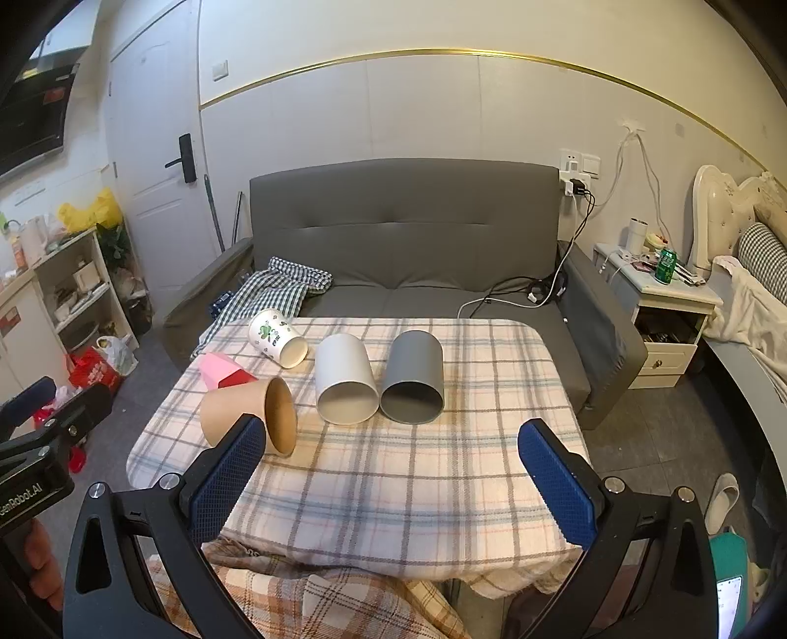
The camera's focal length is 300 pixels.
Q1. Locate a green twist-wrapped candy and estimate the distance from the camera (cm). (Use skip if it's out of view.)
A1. skip

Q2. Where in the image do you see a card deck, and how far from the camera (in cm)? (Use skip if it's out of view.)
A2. skip

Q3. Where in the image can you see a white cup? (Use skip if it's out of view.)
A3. (345, 379)

